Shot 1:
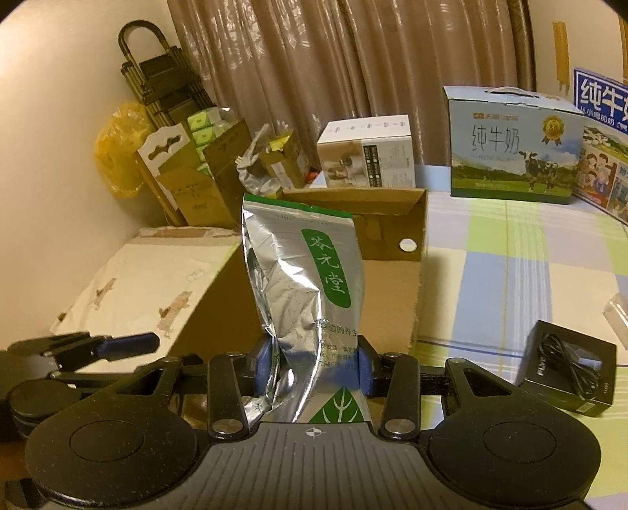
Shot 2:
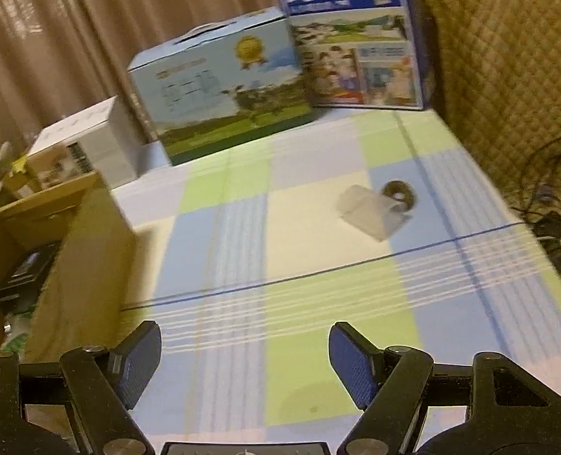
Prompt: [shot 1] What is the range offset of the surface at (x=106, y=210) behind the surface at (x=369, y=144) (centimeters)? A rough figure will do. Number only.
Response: 77

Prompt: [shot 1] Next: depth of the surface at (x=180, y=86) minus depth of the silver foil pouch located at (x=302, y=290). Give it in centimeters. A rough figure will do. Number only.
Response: 130

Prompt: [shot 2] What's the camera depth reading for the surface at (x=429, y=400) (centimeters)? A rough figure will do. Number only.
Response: 8

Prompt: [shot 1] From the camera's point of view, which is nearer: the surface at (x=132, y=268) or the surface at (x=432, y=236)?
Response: surface at (x=432, y=236)

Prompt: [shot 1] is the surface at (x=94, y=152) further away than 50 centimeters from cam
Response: Yep

